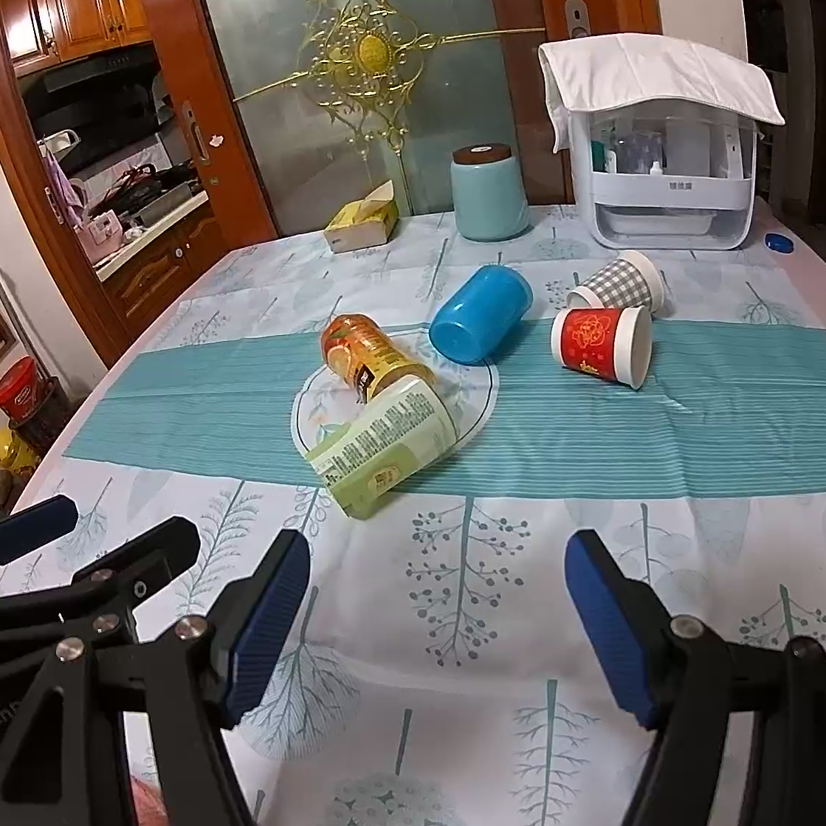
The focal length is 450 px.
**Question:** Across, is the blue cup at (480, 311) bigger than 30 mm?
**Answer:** yes

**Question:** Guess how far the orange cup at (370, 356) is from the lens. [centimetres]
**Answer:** 37.5 cm

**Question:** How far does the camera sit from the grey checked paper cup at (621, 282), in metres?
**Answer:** 0.394 m

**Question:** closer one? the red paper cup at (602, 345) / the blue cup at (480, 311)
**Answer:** the red paper cup

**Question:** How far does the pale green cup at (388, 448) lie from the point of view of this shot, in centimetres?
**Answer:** 30.8 cm

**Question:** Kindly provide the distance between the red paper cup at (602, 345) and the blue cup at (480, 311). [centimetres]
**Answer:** 11.8 cm

